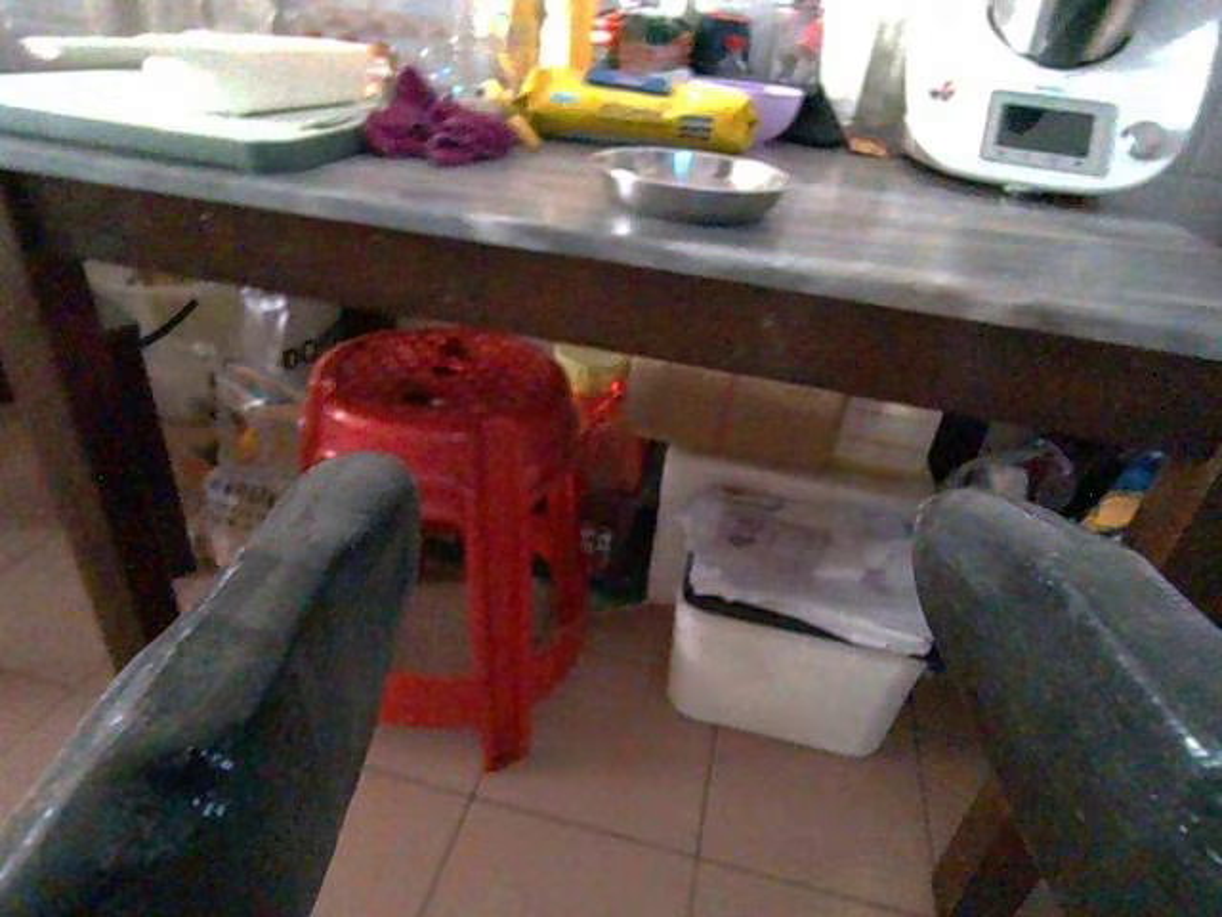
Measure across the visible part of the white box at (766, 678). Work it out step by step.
Physical size: about 29.6 cm
Endpoints: (673, 653), (896, 713)
Size in the image = sqrt((896 - 673)^2 + (713 - 653)^2) = 231 px
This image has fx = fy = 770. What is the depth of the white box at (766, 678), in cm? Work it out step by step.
Depth = focal length * physical size / size in the image = 770 * 29.6 / 231 = 98.7 cm
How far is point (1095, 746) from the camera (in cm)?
6.7
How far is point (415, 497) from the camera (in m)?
0.10
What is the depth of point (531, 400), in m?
0.86
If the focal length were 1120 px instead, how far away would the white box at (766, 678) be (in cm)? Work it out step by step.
Depth = focal length * physical size / size in the image = 1120 * 29.6 / 231 = 143.5 cm
